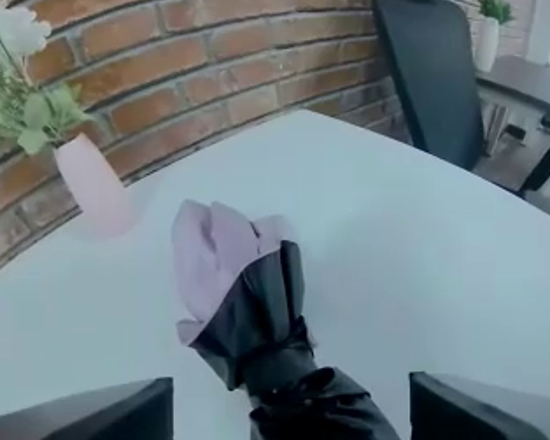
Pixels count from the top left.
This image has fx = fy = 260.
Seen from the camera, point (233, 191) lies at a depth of 14 inches.
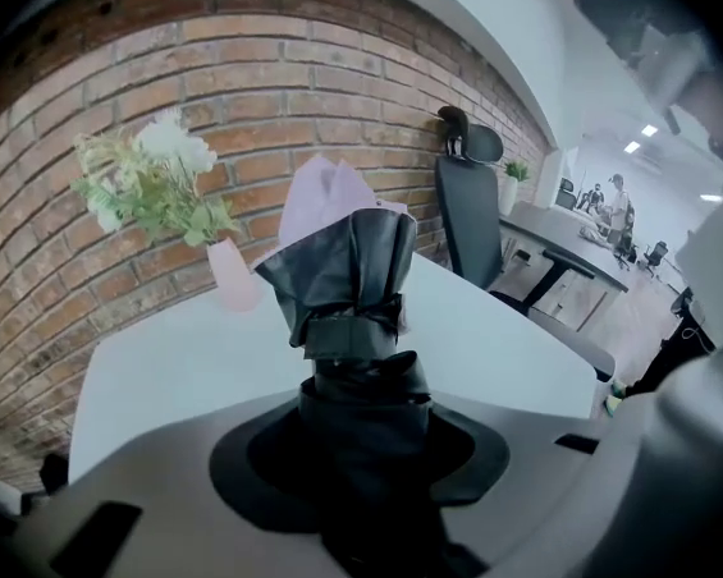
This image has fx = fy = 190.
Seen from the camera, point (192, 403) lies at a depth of 7 inches.
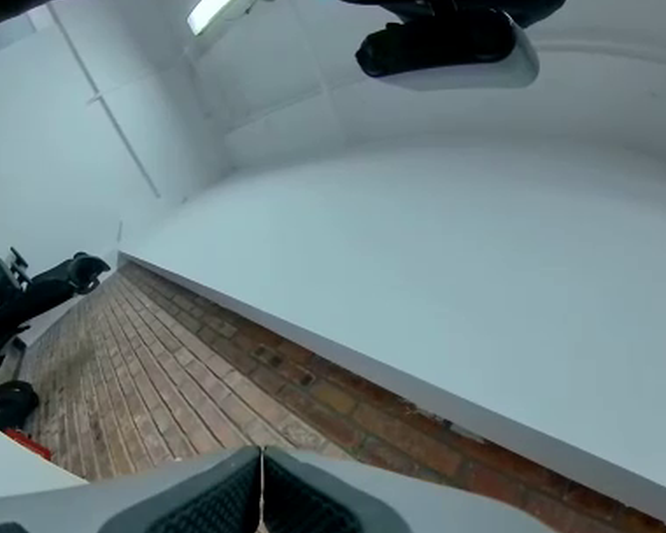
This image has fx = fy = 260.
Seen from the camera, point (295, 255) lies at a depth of 35 inches.
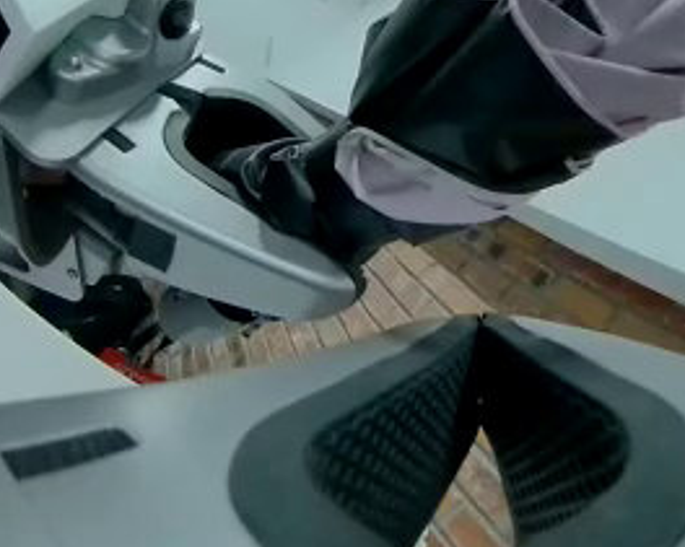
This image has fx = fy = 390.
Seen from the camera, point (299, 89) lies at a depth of 75 inches.
